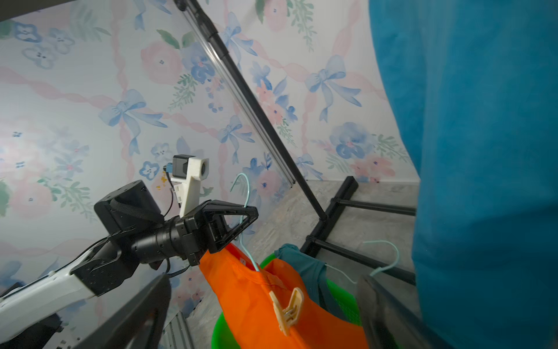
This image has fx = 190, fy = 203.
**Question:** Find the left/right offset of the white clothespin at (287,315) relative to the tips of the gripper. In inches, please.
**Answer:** 0.9 inches right

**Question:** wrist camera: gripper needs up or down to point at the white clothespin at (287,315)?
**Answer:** down

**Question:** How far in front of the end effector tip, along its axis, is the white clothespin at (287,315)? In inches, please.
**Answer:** 2.7 inches

